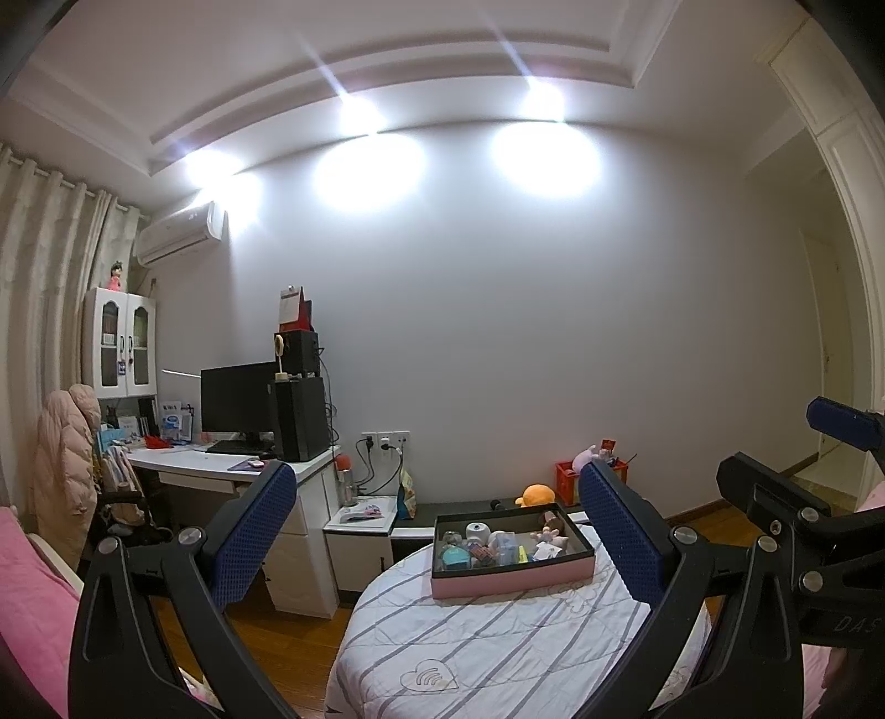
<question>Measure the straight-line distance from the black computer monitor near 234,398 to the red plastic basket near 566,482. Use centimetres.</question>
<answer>172.0cm</answer>
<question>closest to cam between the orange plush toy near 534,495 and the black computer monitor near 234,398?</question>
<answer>The orange plush toy</answer>
